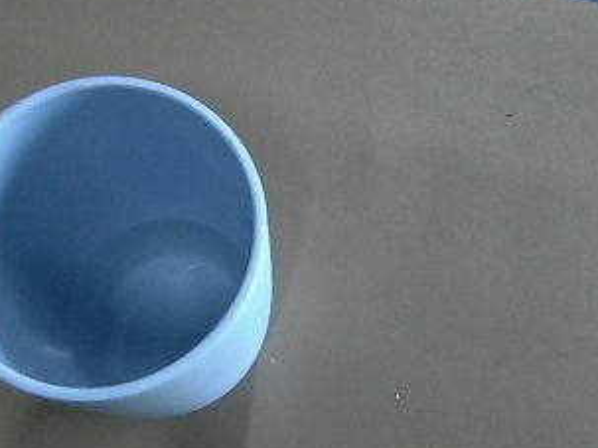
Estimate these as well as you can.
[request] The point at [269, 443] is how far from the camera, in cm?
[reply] 29.9
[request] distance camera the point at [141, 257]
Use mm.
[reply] 309
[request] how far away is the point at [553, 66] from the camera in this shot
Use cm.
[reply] 33.8
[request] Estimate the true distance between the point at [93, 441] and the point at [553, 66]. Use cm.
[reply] 21.1
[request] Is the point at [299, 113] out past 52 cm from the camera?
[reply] no
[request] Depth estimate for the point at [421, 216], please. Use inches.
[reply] 12.7
